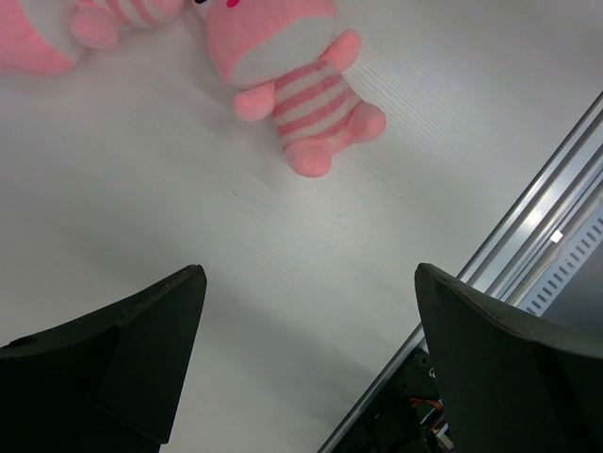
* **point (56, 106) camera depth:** 348 mm
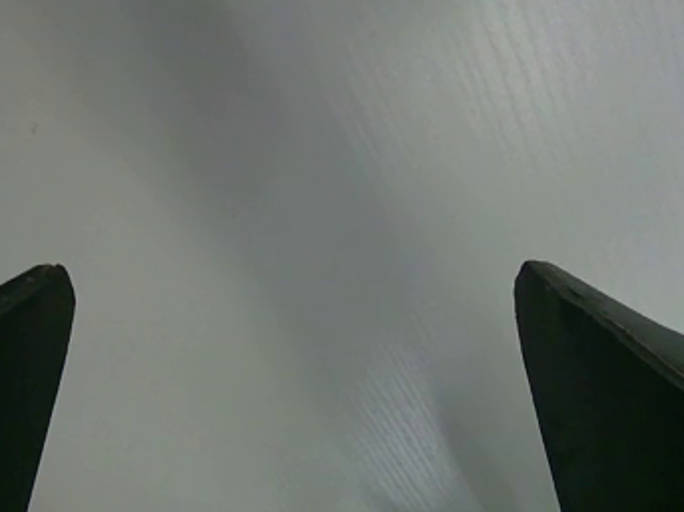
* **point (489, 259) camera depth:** 287 mm
